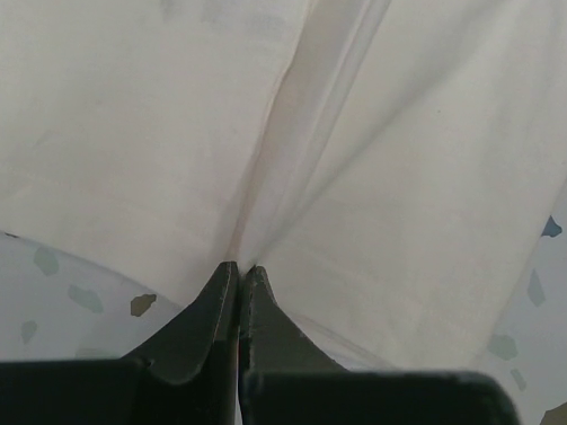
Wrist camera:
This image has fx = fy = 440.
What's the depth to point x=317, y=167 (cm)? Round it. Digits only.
17
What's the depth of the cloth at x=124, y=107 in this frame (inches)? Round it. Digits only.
7
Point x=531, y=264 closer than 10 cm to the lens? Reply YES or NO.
NO
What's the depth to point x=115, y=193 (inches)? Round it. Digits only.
7
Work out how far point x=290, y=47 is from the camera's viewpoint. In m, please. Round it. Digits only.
0.17
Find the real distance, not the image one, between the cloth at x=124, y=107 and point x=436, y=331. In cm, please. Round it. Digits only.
15
